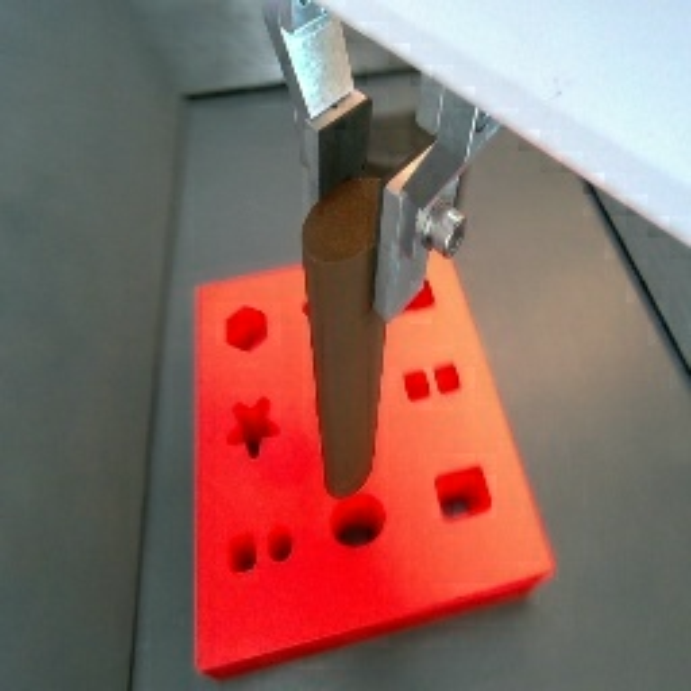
nearer the camera, the point at column 147, row 252 or the point at column 244, row 635: the point at column 244, row 635
estimated depth of the point at column 206, row 292: 37.2 cm
d_depth(the point at column 211, row 149, the point at column 68, row 500): 24.7 cm
